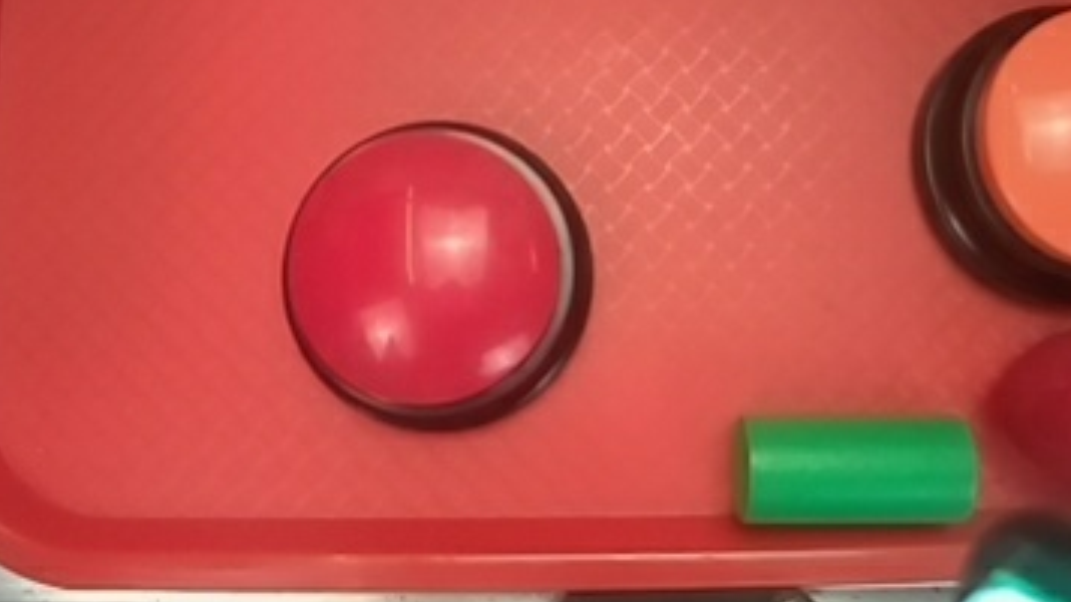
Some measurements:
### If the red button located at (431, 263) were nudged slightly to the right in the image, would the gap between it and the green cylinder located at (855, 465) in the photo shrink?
Yes.

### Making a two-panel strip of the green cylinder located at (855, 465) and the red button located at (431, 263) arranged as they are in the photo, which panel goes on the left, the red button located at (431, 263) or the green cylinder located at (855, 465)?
The red button.

